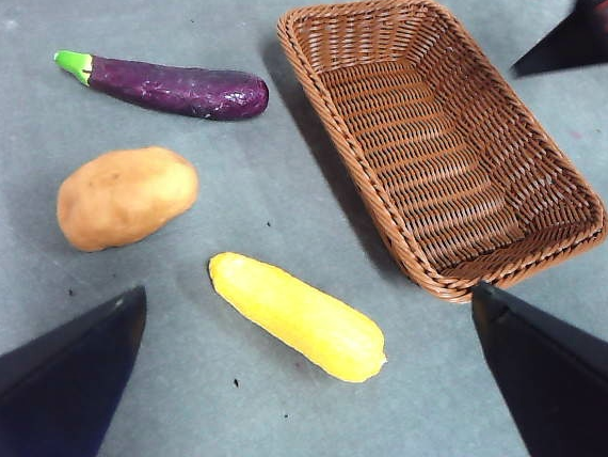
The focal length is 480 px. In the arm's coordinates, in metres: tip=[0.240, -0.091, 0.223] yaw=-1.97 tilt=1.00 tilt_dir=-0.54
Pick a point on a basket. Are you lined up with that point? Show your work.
Basket: pixel (469, 190)
Spot straight below the gripper: (237, 441)
Gap right in the image ≈ 0.194 m
Gap up in the image ≈ 0.214 m
Image right, in the arm's axes = (cos(yaw), sin(yaw)) = (cos(-1.97), sin(-1.97)) = (-0.389, -0.921)
Image up, in the arm's axes = (-sin(yaw), cos(yaw)) = (0.921, -0.389)
Move = gap right * image right + gap up * image up = 0.194 * (-0.389, -0.921) + 0.214 * (0.921, -0.389) = (0.122, -0.262) m
New position = tip + move = (0.240, -0.091) + (0.122, -0.262) = (0.362, -0.353) m
Length of the move = sqrt(0.122^2 + (-0.262)^2) = 0.289 m
Lined up (within 0.02 m)? 0.289 >= 0.02, so no
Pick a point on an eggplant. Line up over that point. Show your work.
Eggplant: pixel (186, 91)
Spot straight below the gripper: (237, 441)
Gap right in the image ≈ -0.069 m
Gap up in the image ≈ 0.256 m
Image right, in the arm's axes = (cos(yaw), sin(yaw)) = (cos(-1.97), sin(-1.97)) = (-0.389, -0.921)
Image up, in the arm's axes = (-sin(yaw), cos(yaw)) = (0.921, -0.389)
Move = gap right * image right + gap up * image up = -0.069 * (-0.389, -0.921) + 0.256 * (0.921, -0.389) = (0.263, -0.036) m
New position = tip + move = (0.240, -0.091) + (0.263, -0.036) = (0.503, -0.127) m
Length of the move = sqrt(0.263^2 + (-0.036)^2) = 0.265 m
Lined up before moving (within 0.02 m)? 0.265 >= 0.02, so no
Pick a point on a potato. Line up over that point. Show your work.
Potato: pixel (126, 192)
Spot straight below the gripper: (237, 441)
Gap right in the image ≈ -0.089 m
Gap up in the image ≈ 0.133 m
Image right, in the arm's axes = (cos(yaw), sin(yaw)) = (cos(-1.97), sin(-1.97)) = (-0.389, -0.921)
Image up, in the arm's axes = (-sin(yaw), cos(yaw)) = (0.921, -0.389)
Move = gap right * image right + gap up * image up = -0.089 * (-0.389, -0.921) + 0.133 * (0.921, -0.389) = (0.157, 0.030) m
New position = tip + move = (0.240, -0.091) + (0.157, 0.030) = (0.397, -0.061) m
Length of the move = sqrt(0.157^2 + 0.030^2) = 0.160 m
Lined up before moving (within 0.02 m)? 0.160 >= 0.02, so no
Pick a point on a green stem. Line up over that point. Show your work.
Green stem: pixel (76, 62)
Spot straight below the gripper: (237, 441)
Gap right in the image ≈ -0.157 m
Gap up in the image ≈ 0.268 m
Image right, in the arm's axes = (cos(yaw), sin(yaw)) = (cos(-1.97), sin(-1.97)) = (-0.389, -0.921)
Image up, in the arm's axes = (-sin(yaw), cos(yaw)) = (0.921, -0.389)
Move = gap right * image right + gap up * image up = -0.157 * (-0.389, -0.921) + 0.268 * (0.921, -0.389) = (0.308, 0.040) m
New position = tip + move = (0.240, -0.091) + (0.308, 0.040) = (0.548, -0.051) m
Length of the move = sqrt(0.308^2 + 0.040^2) = 0.311 m
Lined up before moving (within 0.02 m)? 0.311 >= 0.02, so no
